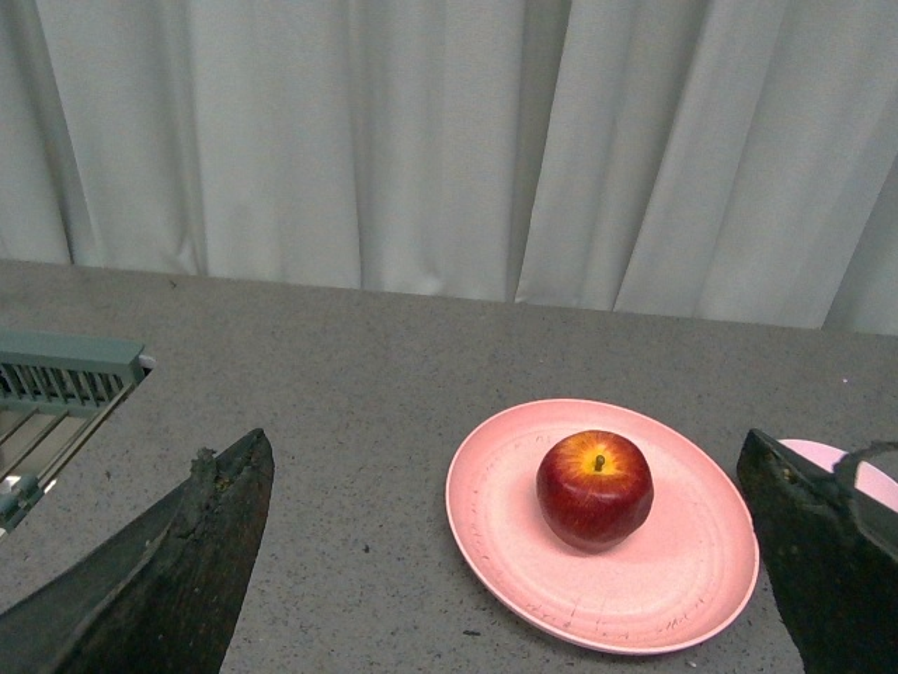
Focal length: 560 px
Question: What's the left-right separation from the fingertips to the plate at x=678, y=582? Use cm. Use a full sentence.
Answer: The side offset from the fingertips to the plate at x=678, y=582 works out to 15.2cm to the right.

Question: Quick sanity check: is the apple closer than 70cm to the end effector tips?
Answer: Yes.

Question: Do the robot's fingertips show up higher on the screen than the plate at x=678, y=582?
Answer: Yes.

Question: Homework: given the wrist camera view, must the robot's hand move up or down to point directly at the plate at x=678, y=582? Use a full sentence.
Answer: As shown by the wrist cam, the gripper reaches the plate at x=678, y=582 in aim by moving down.

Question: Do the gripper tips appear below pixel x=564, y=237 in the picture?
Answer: Yes.

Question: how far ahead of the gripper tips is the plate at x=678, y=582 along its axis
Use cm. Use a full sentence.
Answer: Moving straight along its axis, the tool tip reaches the level of the plate at x=678, y=582 after 17.6cm.

